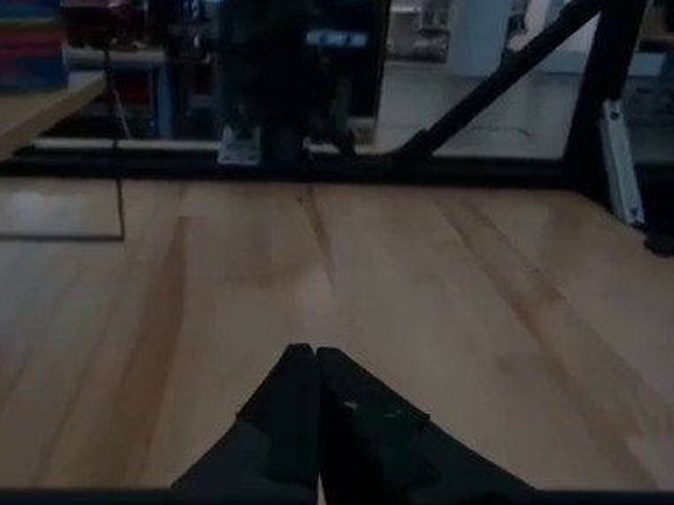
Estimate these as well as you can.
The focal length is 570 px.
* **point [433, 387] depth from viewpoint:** 0.340 meters.
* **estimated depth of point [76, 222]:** 0.518 meters.
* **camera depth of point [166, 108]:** 2.867 meters.
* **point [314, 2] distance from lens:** 0.474 meters.
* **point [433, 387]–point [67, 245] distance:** 0.331 meters.
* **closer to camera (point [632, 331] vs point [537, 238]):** Point [632, 331].
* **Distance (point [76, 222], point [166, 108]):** 2.532 meters.
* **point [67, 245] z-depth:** 0.473 meters.
